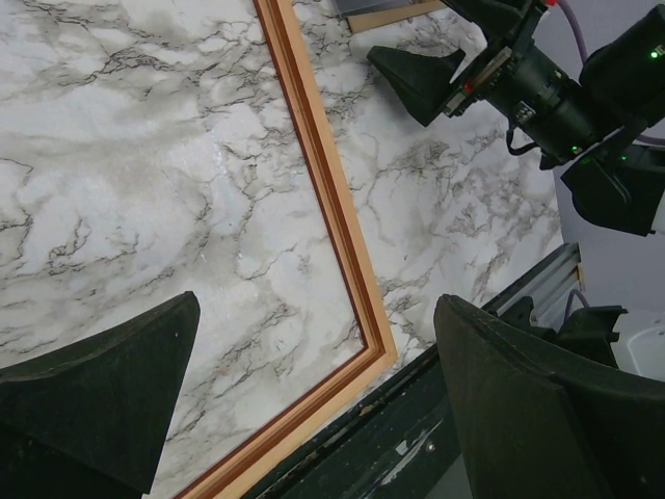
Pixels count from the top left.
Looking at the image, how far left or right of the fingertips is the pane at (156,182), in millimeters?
110 mm left
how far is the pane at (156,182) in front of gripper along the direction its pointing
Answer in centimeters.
12.4 cm
